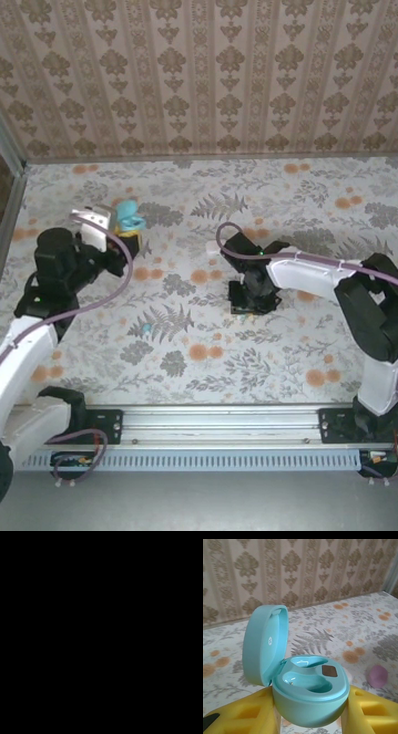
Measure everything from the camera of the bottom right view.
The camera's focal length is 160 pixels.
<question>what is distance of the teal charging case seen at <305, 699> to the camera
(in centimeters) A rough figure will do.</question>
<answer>7 cm or so.</answer>
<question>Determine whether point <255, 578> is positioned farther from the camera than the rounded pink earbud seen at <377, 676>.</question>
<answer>yes</answer>
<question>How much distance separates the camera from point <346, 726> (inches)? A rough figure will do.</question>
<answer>It's roughly 3 in from the lens.</answer>
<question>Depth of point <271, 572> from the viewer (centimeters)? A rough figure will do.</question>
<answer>Estimated at 51 cm.</answer>
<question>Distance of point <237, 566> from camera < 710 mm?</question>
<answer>yes</answer>
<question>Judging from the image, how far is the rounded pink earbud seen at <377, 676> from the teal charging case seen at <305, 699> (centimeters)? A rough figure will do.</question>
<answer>~36 cm</answer>
